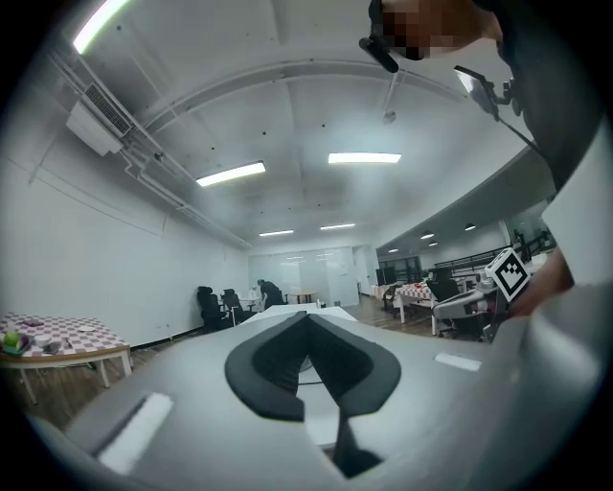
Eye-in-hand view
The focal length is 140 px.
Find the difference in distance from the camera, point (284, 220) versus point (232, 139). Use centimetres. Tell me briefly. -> by 388 cm
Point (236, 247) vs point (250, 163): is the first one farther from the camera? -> Yes
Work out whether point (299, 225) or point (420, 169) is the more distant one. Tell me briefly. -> Probably point (299, 225).
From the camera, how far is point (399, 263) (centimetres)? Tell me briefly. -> Around 561 cm.
